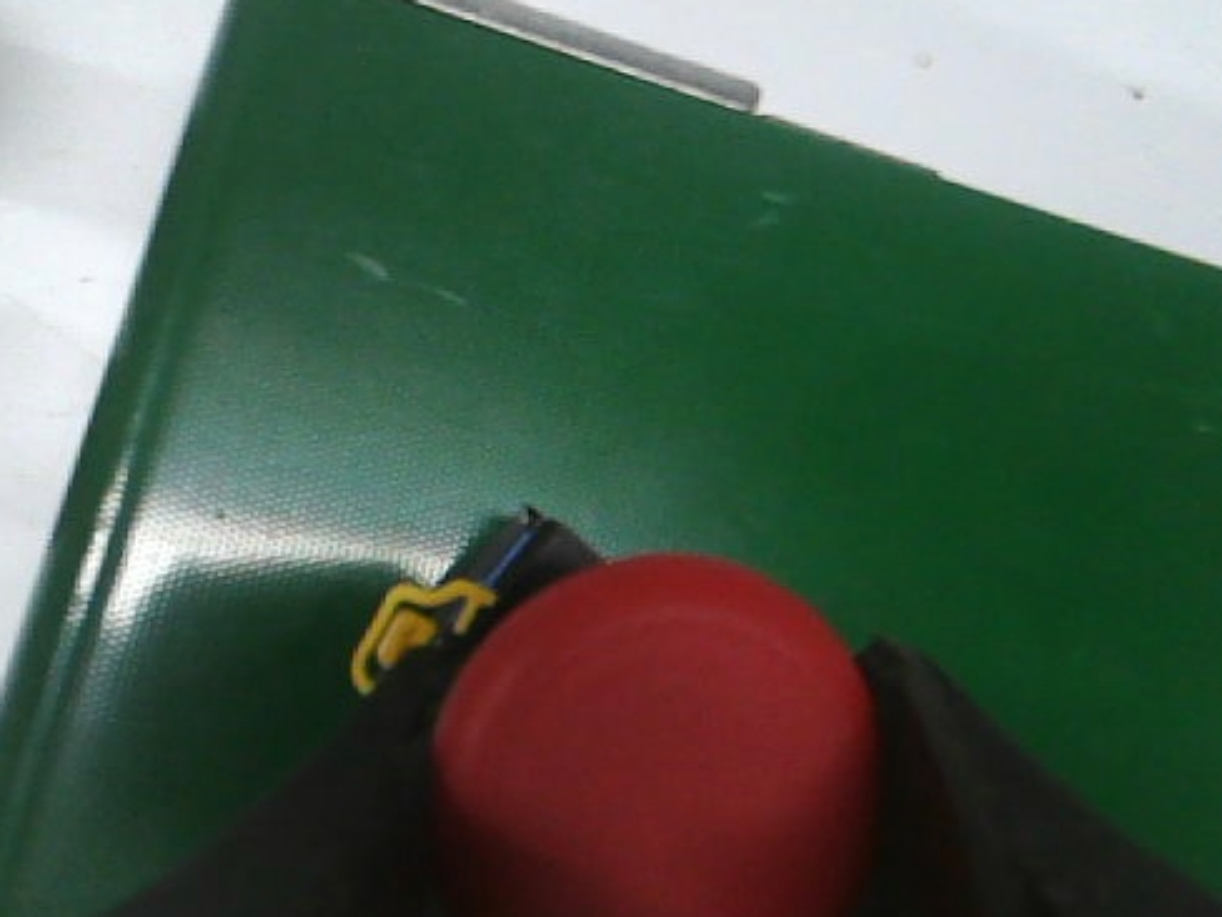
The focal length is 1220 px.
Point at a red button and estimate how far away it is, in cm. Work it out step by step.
Pixel: (654, 742)
Endpoints: (436, 799), (875, 799)
Size in pixels = 875 - 436 = 439 px
True size ≈ 3.9 cm
Depth = focal length · true size / size in pixels = 1220 · 3.9 / 439 = 10.8 cm
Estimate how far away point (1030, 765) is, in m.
0.097
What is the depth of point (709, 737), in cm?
10.5
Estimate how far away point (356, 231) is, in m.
0.172
